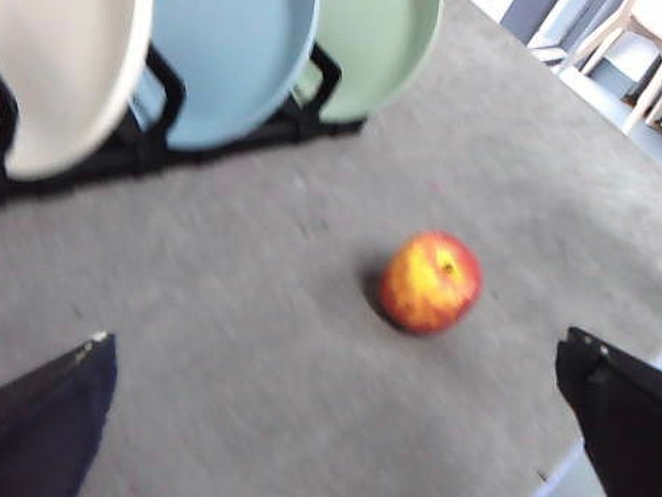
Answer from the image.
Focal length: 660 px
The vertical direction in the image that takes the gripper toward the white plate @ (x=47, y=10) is up.
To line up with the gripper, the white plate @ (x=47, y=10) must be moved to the right in this image.
